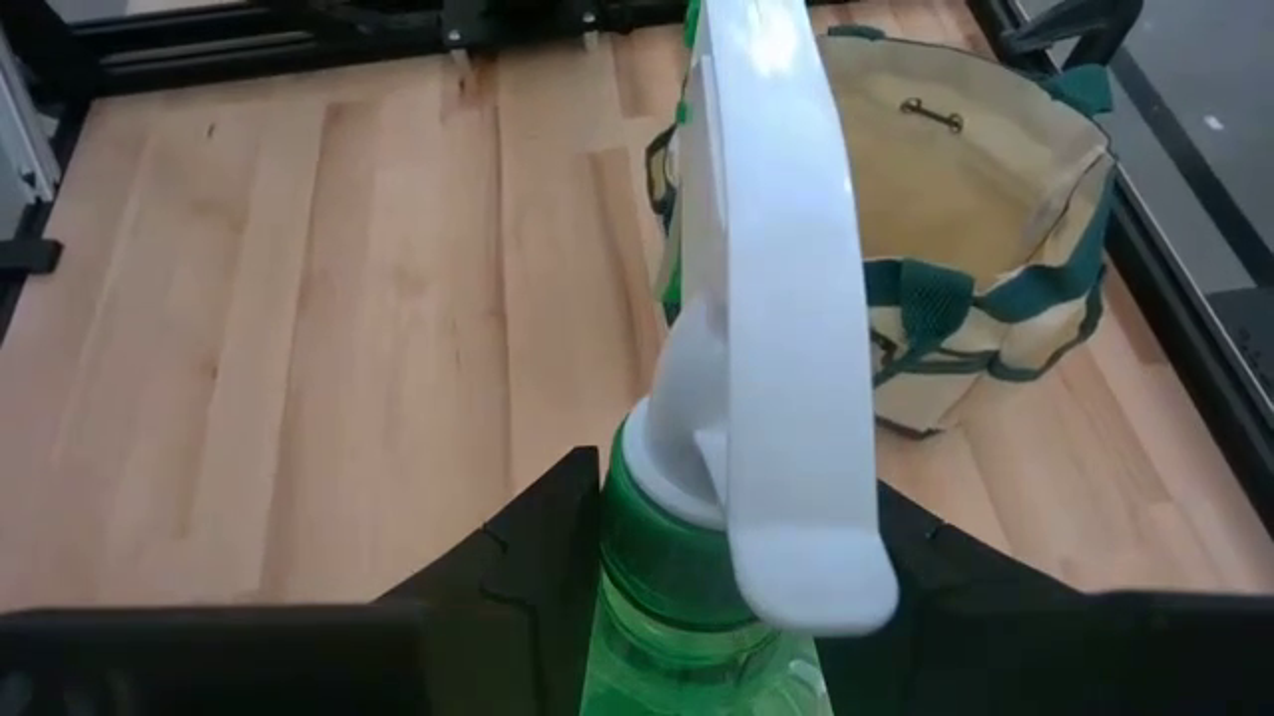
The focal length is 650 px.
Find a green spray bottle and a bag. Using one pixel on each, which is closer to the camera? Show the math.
Green spray bottle: at (745, 559), depth ≈ 5.6 cm
Bag: at (976, 140), depth ≈ 31.1 cm
Comparison: 5.6 < 31.1
Answer: green spray bottle
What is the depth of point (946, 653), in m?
0.060
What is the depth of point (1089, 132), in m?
0.272
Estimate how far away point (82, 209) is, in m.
0.472
